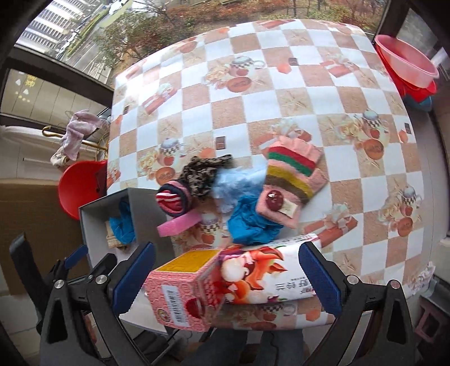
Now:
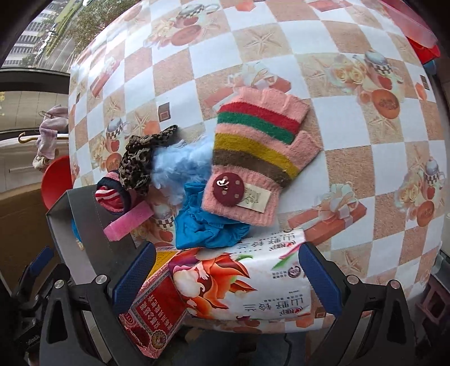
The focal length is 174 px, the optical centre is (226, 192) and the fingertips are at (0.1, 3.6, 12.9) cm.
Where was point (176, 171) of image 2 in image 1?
[236, 187]
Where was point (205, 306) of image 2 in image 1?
[244, 289]
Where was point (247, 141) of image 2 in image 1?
[285, 172]
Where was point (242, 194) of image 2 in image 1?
[282, 204]
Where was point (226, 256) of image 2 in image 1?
[266, 247]
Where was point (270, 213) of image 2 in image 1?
[296, 220]
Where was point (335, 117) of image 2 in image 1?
[338, 160]
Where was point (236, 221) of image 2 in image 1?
[274, 223]
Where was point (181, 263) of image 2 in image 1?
[230, 254]
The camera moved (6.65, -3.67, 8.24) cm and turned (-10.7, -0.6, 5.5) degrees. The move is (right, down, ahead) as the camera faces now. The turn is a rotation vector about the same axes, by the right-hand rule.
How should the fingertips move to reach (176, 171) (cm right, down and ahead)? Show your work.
Same point in image 1: (236, 187)
Lens distortion: small
Without the rotation = (236, 187) rotated by (10.7, 0.6, -5.5) degrees = (236, 153)
Parallax in x = 236 - 176 = 60 px
Pixels from centre = 236 - 226 = 10 px
Depth = (focal length * move right - pixels from centre * move ahead) / parallax = (174 * 6.65 - 10 * 8.24) / 60 = (1157.1 - 82.4) / 60 = 1074.7 / 60 = 17.9 cm
Right of the camera ~ -5.4 cm
Down from the camera ~ -2.2 cm
From the fingertips = (right, down, depth) - fingertips = (-5.4, -2.2, 17.9) - (0.1, 3.6, 12.9) = (-5.5, -5.8, 5.0) cm
If I closed now, would that point be between the fingertips? no
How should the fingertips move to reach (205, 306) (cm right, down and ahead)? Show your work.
Same point in image 1: (244, 289)
Lens distortion: too large to triangulate
Depth by eye ~ 17.2 cm
Right of the camera ~ -2.5 cm
Down from the camera ~ 13.5 cm
From the fingertips = (right, down, depth) - fingertips = (-2.5, 13.5, 17.2) - (0.1, 3.6, 12.9) = (-2.6, 9.9, 4.3) cm
If I closed now, would that point be between the fingertips? no
